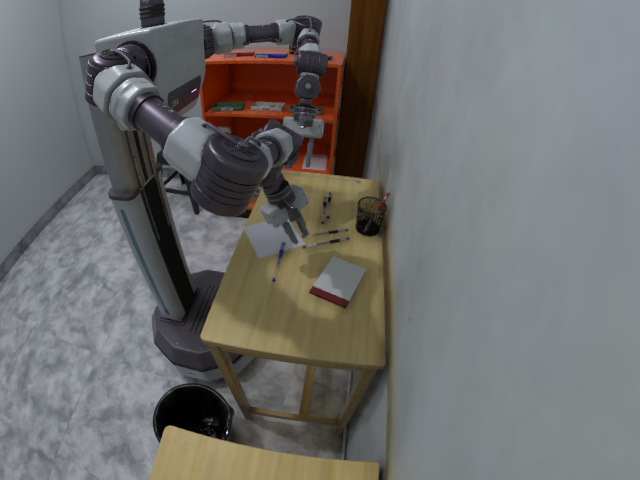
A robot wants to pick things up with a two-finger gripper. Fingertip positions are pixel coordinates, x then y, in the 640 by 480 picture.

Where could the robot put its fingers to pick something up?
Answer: [[270, 253], [290, 255]]

